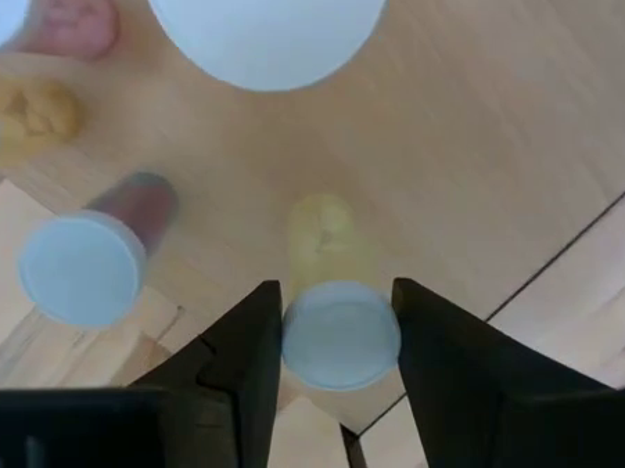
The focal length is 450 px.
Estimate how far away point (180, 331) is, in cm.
22.1
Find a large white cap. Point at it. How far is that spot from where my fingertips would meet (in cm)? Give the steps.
Where the fingertips would meet: at (335, 301), depth: about 11.0 cm
Large white cap: at (269, 25), depth: about 8.1 cm
Forward = object depth - fingertip depth = 8.1 - 11.0 = -2.9 cm
Right of the fingertips: about -1.5 cm
Down from the fingertips: about -5.5 cm
Distance = sqrt(forward^2 + right^2 + down^2) = sqrt((-2.9)^2 + (-1.5)^2 + (-5.5)^2) = 6.4 cm
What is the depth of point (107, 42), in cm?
13.5
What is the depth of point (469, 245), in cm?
17.0
